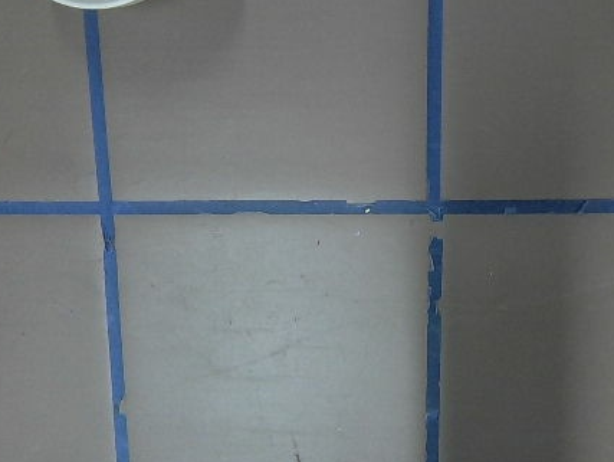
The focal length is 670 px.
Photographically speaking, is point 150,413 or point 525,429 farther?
point 150,413

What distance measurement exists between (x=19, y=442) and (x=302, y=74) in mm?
359

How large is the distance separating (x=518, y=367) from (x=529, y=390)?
0.020 metres

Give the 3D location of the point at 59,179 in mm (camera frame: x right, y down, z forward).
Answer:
(-179, -37, 500)

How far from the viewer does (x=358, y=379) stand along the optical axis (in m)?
0.492

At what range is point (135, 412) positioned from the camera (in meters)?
0.516

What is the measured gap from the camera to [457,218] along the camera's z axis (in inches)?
18.47

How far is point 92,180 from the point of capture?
19.58 inches

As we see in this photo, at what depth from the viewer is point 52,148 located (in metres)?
0.498

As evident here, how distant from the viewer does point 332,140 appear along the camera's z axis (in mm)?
473

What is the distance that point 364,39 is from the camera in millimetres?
462

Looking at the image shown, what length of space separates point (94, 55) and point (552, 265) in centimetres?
35.6

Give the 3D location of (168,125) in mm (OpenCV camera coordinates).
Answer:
(-98, -74, 486)

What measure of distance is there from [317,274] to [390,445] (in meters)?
0.143

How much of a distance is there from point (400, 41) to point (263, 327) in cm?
22.6

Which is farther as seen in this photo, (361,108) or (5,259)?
(5,259)

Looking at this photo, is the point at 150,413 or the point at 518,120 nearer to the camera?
the point at 518,120

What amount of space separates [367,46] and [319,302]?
0.184 metres

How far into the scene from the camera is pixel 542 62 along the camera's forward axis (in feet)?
1.474

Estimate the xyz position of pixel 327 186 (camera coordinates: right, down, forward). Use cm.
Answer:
(1.5, -3.2, 47.8)

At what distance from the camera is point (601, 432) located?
47.5cm
